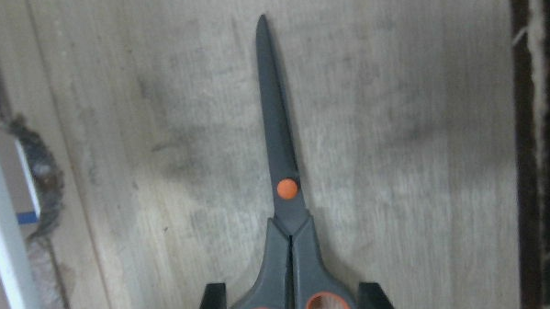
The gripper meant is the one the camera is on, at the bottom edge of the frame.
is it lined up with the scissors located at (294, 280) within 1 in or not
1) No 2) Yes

2) Yes

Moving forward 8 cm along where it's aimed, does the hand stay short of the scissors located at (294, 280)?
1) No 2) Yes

1) No

